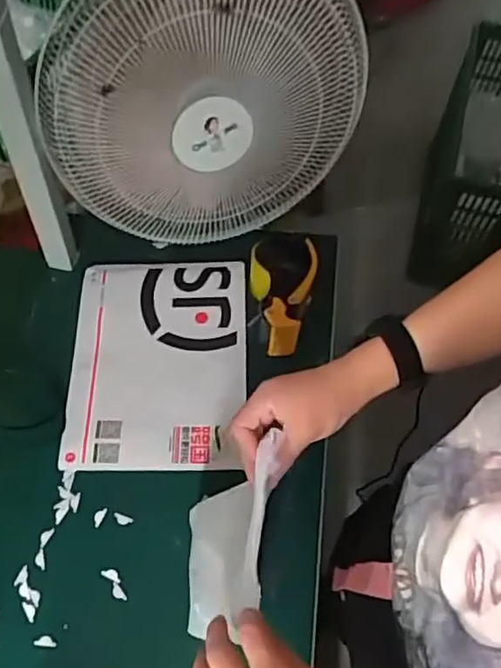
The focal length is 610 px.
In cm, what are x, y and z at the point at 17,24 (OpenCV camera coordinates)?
(-56.2, -72.8, 148.1)

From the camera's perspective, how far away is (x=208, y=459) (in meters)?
0.76

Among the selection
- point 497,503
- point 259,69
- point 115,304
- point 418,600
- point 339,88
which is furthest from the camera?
point 115,304

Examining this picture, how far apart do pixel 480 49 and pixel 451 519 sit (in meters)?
1.99

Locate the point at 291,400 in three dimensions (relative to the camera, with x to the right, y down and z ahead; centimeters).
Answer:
(3.3, 6.0, 53.3)

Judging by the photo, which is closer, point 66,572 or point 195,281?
point 66,572

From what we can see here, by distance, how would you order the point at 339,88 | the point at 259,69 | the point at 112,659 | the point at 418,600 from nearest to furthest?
the point at 418,600 → the point at 112,659 → the point at 259,69 → the point at 339,88

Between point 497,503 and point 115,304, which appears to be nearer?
point 497,503

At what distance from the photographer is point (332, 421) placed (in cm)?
53.3

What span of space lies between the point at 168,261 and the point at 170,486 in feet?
1.15

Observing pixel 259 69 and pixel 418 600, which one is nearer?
pixel 418 600

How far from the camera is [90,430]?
778mm

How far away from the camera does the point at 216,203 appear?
84.9cm

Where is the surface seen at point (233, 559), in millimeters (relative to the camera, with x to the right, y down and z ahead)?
(-17, 201, 518)

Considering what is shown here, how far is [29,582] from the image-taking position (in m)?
0.67

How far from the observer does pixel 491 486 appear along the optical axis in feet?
1.17

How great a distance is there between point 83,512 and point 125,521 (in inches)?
2.15

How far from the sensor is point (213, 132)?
753 millimetres

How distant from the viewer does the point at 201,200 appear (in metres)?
0.83

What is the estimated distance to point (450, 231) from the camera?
1.76 m

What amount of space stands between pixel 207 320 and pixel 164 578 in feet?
1.18

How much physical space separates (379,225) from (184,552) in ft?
5.16

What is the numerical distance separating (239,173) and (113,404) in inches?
13.63
